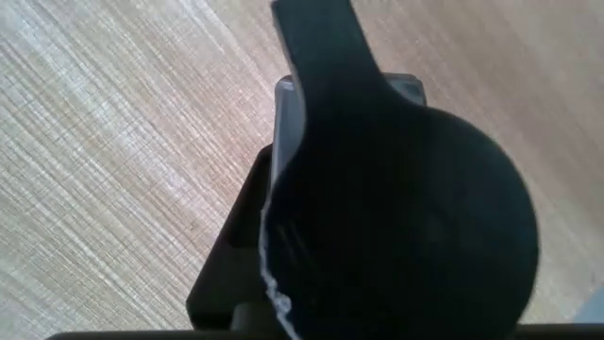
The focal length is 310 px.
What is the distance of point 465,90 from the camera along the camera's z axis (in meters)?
0.211

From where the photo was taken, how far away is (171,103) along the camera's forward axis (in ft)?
0.578

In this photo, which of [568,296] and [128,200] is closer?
[128,200]

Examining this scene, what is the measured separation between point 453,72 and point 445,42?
2.1 centimetres

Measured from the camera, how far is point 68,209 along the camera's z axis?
0.167 m

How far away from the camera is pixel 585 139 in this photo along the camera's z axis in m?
0.229

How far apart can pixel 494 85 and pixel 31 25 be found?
28.4 cm

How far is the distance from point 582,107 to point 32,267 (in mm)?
373

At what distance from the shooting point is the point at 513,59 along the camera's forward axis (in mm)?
218

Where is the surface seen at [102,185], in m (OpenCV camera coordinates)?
(-0.110, 0.009, 0.170)

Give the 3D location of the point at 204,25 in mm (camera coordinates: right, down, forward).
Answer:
(-56, -84, 179)

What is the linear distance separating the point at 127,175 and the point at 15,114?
6.4 cm

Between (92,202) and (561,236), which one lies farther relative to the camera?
(561,236)

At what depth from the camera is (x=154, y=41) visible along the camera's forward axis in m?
0.174

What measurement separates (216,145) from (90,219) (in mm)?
79

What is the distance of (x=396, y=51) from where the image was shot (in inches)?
7.93

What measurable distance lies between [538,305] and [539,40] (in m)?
0.193

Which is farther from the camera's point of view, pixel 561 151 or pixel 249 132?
pixel 561 151

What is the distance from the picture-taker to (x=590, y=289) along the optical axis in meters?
0.231

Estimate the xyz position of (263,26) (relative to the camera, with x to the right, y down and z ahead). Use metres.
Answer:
(-0.022, -0.086, 0.186)

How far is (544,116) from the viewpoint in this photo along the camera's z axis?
223 millimetres
